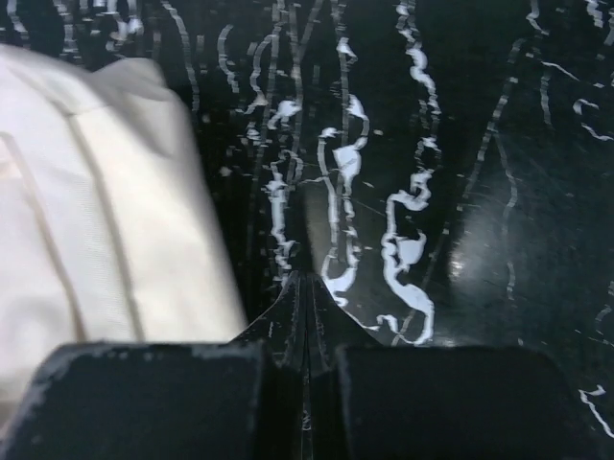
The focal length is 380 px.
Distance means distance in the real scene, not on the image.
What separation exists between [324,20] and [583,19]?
127 mm

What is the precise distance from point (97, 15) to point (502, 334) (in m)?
0.33

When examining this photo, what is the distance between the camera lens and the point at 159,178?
188mm

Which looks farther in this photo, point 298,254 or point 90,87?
point 298,254

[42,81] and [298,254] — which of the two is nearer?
[42,81]

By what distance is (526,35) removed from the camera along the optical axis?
0.18 meters

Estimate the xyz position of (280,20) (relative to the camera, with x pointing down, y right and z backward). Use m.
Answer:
(-0.125, -0.018, -0.218)

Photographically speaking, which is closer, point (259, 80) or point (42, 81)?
point (42, 81)

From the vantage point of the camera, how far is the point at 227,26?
0.23 meters

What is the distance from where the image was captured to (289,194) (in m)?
0.23

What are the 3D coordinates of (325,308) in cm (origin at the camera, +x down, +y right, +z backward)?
(2.1, 0.4, -10.9)

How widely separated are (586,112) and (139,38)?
26.6cm

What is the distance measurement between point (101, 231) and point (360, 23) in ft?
0.59

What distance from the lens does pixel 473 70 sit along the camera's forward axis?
7.51 inches

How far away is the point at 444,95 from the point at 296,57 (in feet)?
0.28

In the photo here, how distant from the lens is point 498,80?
18.8cm

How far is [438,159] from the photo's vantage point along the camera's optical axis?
0.20 metres

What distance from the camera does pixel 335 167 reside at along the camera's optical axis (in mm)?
219

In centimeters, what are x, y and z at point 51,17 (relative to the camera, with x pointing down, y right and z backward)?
(-15.6, -18.7, -26.8)

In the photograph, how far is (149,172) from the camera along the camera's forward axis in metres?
0.19

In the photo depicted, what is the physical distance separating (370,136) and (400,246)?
0.211 ft
